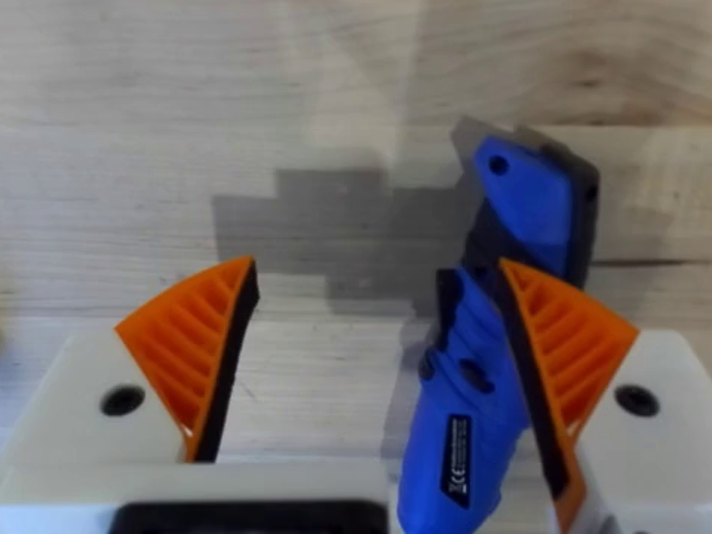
farther object (pixel <46, 264> | the blue screwdriver located at <491, 370>)	pixel <46, 264>
farther object (pixel <15, 321> | pixel <540, 114>)	pixel <15, 321>
pixel <364, 116> camera distance (metres)	0.208
